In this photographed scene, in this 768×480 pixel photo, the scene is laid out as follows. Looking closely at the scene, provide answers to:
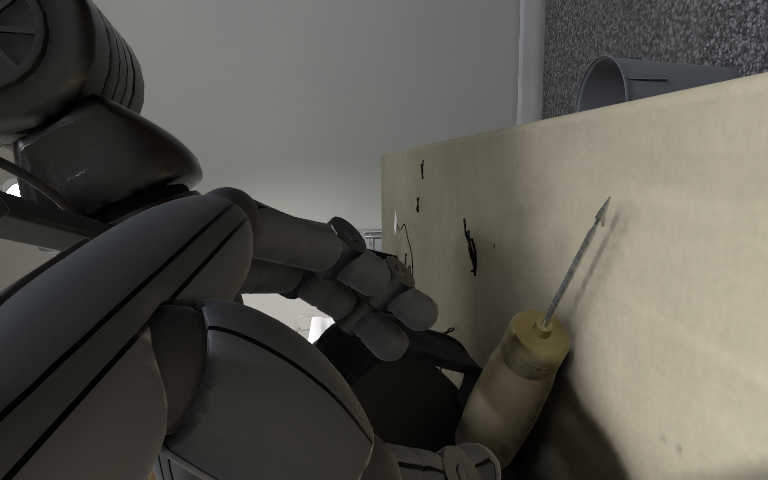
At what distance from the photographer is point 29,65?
17.8 centimetres

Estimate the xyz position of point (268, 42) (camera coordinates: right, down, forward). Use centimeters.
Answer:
(-44.5, -76.2, 211.5)

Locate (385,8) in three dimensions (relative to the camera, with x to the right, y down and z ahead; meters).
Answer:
(0.006, -0.900, 2.132)

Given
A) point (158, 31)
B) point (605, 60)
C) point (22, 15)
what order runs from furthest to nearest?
point (158, 31)
point (605, 60)
point (22, 15)

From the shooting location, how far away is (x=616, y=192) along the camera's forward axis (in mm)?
141

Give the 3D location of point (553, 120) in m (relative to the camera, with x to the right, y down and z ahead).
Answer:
(0.057, -0.040, 0.184)

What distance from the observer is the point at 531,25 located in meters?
2.17

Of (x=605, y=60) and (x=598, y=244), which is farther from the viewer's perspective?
(x=605, y=60)

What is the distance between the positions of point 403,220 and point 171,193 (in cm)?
42.7

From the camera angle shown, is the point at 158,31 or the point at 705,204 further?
the point at 158,31

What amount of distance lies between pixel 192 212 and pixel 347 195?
2130 millimetres

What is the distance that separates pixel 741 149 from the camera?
9.7 centimetres

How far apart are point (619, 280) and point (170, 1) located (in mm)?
2300

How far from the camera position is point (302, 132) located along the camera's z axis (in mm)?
2172

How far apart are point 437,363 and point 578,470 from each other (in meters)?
0.06

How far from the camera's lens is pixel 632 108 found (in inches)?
5.25

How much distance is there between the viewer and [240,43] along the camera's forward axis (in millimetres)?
2108

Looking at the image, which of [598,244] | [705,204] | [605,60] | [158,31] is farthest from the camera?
[158,31]

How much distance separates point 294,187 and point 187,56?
0.64 meters

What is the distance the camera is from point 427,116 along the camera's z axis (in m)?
2.20

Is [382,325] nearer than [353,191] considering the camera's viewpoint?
Yes

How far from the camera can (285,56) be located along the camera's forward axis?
83.76 inches

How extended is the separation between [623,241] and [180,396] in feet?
0.36
